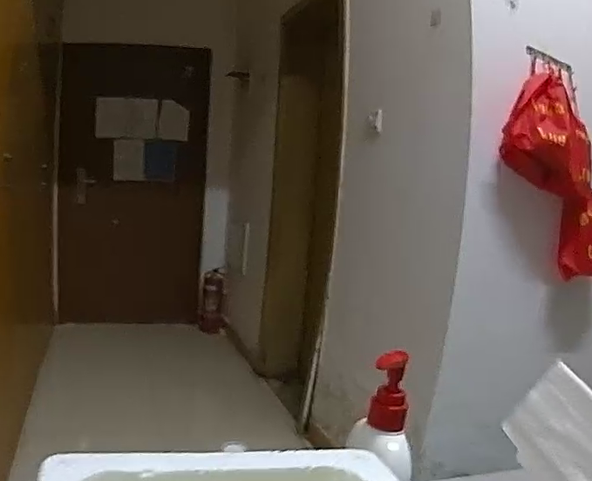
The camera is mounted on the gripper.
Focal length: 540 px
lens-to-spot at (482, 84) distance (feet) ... 4.6
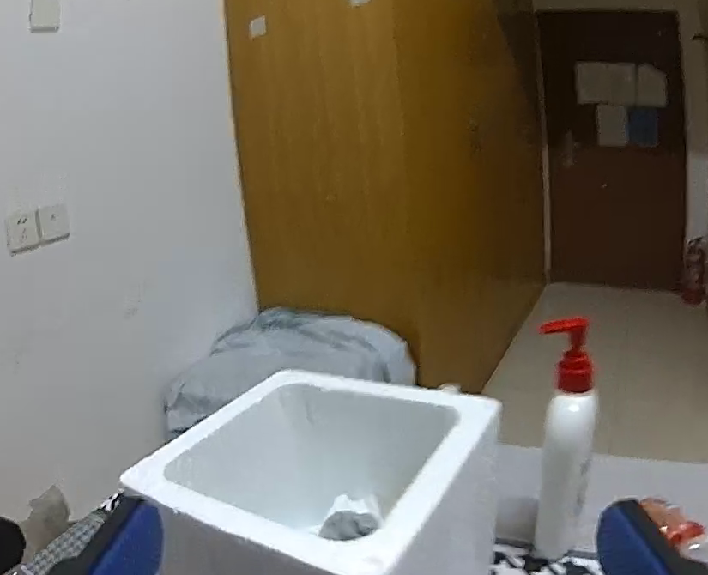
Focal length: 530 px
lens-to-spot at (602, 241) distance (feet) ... 11.6
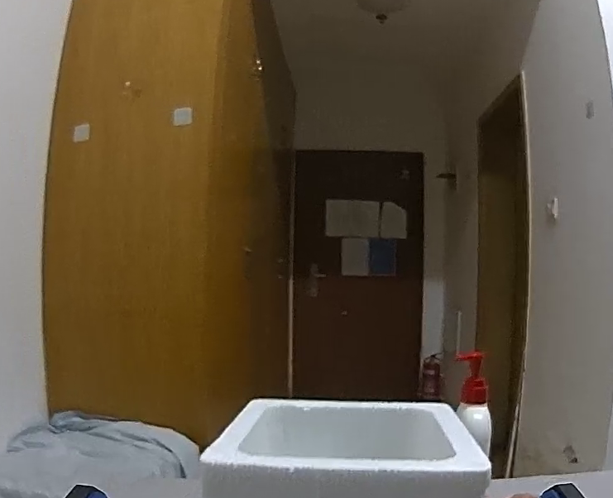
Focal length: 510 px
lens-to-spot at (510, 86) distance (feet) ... 7.7
